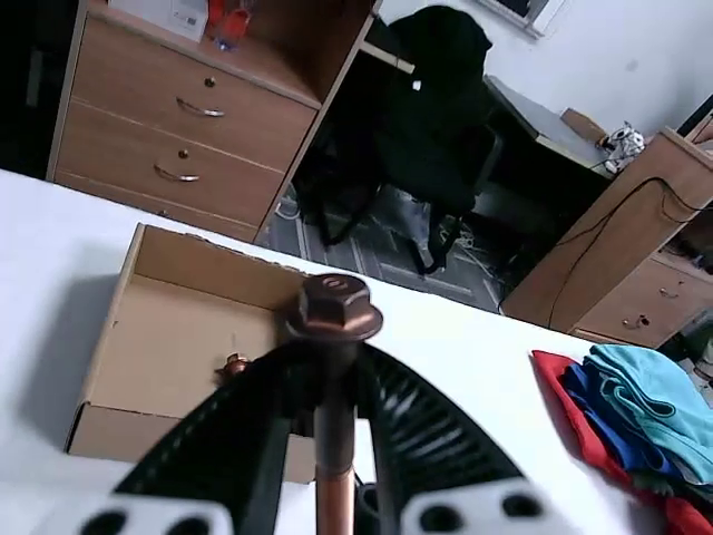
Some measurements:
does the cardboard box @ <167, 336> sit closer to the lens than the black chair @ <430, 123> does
Yes
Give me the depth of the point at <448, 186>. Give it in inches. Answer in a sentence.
Looking through the camera, the point at <448, 186> is about 74.7 inches away.
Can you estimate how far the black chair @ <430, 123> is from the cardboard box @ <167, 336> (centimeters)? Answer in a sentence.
The real-world distance between the cardboard box @ <167, 336> and the black chair @ <430, 123> is approximately 177.9 centimeters.
